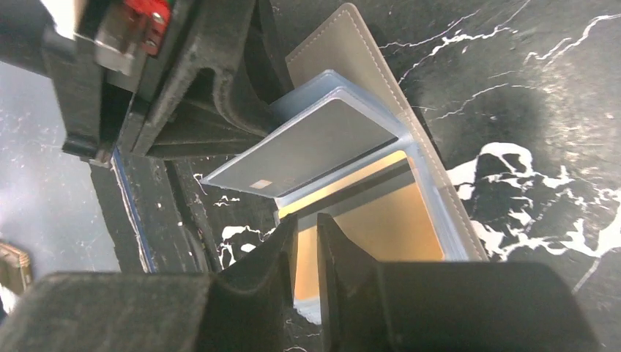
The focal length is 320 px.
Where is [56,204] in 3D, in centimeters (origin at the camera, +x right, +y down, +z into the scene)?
(-31.5, 3.2, 38.9)

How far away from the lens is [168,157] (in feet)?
0.482

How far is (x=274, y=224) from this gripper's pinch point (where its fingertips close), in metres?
0.071

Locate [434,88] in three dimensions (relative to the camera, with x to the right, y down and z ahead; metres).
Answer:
(0.059, -0.043, 0.151)

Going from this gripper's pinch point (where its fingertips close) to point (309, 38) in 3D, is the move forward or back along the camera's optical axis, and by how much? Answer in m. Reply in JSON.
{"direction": "forward", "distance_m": 0.029}

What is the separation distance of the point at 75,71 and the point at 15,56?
0.032 metres

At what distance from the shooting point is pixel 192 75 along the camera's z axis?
0.072 m

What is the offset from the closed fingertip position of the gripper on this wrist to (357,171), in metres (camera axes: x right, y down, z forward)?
(0.031, -0.021, 0.013)

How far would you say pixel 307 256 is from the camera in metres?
0.173

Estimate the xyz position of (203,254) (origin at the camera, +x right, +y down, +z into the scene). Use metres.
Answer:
(-0.090, 0.063, 0.265)

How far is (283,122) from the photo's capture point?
0.138 metres

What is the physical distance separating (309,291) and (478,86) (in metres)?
0.129

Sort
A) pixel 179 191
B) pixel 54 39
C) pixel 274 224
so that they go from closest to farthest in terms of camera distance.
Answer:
pixel 54 39 → pixel 274 224 → pixel 179 191

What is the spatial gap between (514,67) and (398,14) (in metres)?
0.059

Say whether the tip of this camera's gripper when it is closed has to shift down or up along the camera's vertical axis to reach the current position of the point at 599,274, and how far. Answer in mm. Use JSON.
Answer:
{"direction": "down", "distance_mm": 22}

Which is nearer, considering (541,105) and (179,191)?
(541,105)

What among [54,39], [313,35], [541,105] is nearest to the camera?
[54,39]

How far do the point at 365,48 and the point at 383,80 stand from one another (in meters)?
0.019

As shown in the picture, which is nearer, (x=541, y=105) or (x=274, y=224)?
(x=541, y=105)

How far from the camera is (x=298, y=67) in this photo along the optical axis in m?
0.184

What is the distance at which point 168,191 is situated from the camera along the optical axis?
0.275 m

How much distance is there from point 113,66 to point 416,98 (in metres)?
0.131

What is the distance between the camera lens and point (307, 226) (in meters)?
0.177

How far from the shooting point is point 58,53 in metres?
0.063

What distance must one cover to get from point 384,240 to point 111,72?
0.404 feet

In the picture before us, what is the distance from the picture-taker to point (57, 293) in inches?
1.26

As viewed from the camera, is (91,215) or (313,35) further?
(91,215)
